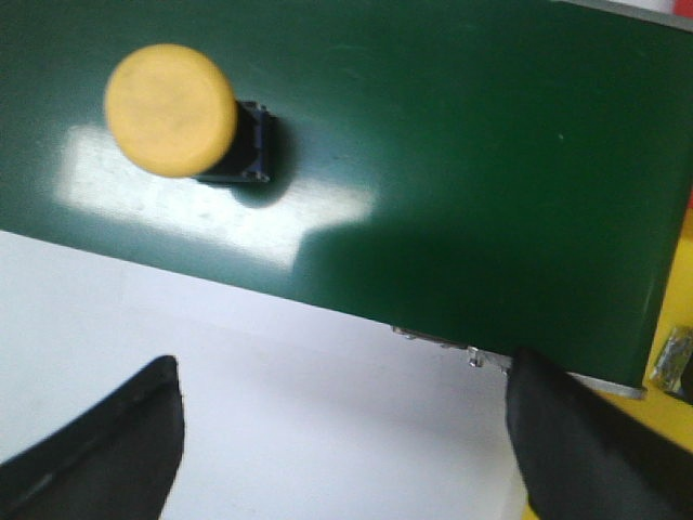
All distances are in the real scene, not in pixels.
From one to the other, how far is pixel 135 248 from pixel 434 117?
0.139 metres

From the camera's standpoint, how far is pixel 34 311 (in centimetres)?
30.3

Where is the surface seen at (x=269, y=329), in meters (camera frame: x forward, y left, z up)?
(0.302, 0.042, -0.047)

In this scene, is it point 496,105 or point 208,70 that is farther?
point 496,105

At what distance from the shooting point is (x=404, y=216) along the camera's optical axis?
0.747 feet

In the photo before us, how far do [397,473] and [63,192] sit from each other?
0.735 ft

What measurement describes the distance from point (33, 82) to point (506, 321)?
0.224m

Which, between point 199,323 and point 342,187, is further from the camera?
point 199,323

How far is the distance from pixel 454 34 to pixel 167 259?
0.154 meters

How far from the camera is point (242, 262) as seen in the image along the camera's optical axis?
9.02 inches

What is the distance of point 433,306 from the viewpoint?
0.749 ft

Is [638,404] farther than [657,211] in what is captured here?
Yes

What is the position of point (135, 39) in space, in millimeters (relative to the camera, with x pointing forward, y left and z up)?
(225, 87, 87)

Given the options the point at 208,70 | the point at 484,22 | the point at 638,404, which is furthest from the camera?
the point at 638,404

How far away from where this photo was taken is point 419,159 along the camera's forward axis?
22.7 cm

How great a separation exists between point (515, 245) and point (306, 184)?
9.3cm

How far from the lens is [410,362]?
0.301 metres

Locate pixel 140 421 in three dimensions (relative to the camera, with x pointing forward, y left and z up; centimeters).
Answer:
(9.1, 3.4, -2.9)

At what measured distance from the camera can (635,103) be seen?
224mm

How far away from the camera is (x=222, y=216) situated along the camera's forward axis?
22.8 centimetres

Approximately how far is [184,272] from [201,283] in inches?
2.92

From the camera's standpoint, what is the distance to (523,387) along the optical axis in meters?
0.106

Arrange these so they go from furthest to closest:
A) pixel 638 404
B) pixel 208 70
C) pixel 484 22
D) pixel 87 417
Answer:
pixel 638 404, pixel 484 22, pixel 208 70, pixel 87 417
